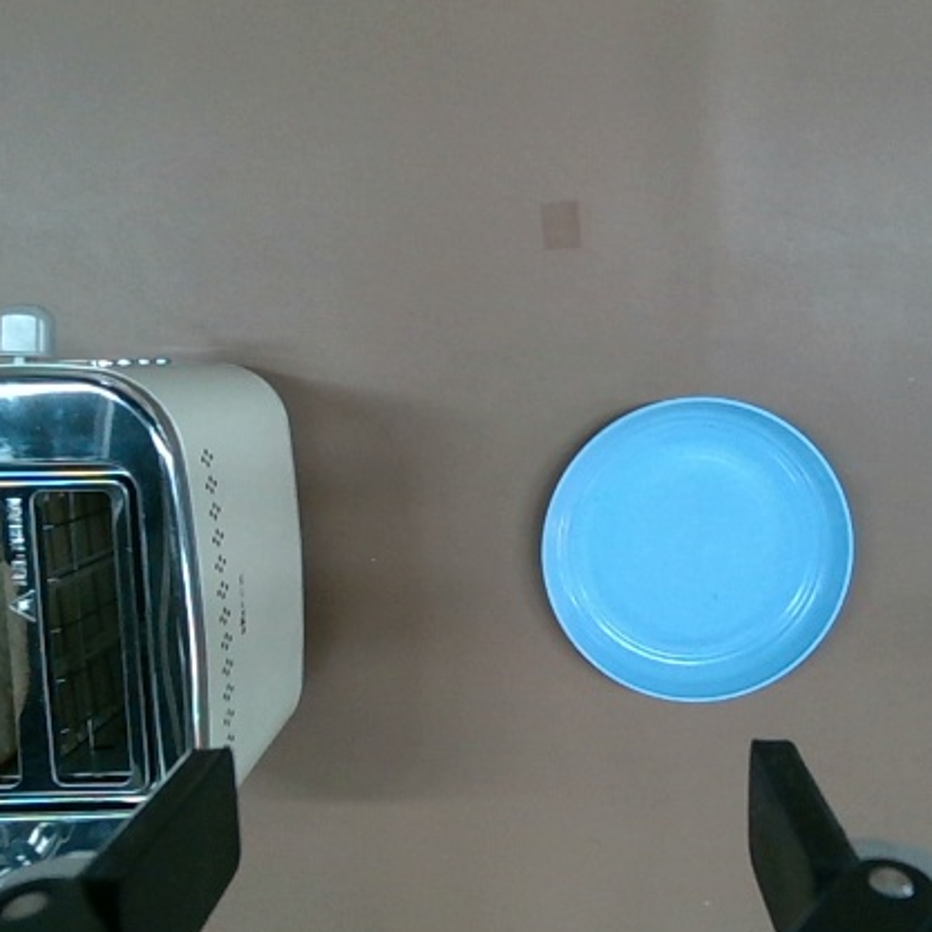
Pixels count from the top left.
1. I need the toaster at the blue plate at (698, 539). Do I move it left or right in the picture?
right
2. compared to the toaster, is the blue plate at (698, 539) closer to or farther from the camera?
farther
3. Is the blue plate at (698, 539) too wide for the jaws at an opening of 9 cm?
yes
